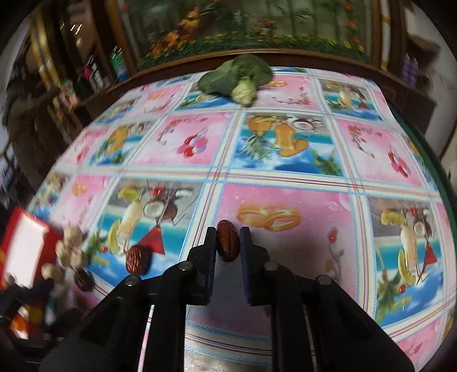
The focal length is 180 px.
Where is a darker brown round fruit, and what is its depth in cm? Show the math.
Location: (227, 235)
Edge pixels: (227, 220), (229, 262)
Apparent span = √((229 − 227)² + (262 − 220)²) = 42 px
True span ≈ 3.1 cm
Distance from the camera = focal length × true span ÷ apparent span = 180 × 3.1 ÷ 42 = 13.3 cm
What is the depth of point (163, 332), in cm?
4.0
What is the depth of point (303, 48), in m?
0.753
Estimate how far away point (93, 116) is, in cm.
121.3
